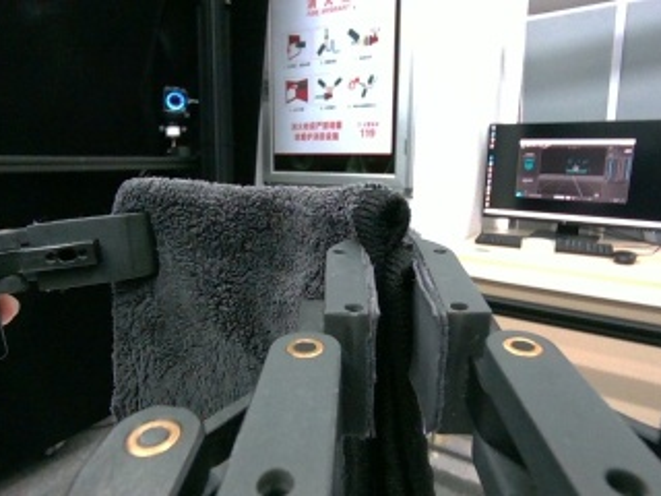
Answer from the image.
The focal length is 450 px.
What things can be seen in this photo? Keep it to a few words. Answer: Gripper, grey towel, monitor, keyboard, mouse, desk, wall sign
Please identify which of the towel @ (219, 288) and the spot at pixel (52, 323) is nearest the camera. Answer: the towel @ (219, 288)
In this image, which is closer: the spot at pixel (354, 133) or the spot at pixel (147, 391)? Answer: the spot at pixel (147, 391)
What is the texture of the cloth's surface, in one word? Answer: Fuzzy
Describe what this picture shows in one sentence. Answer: A dark gripper pinches the edge of a grey towel while another gripper holds its other side, with a sign on the wall and a computer on a desk in the background.
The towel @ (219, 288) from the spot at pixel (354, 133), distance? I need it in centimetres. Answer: 143.0 cm
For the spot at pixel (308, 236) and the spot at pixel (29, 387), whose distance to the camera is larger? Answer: the spot at pixel (29, 387)
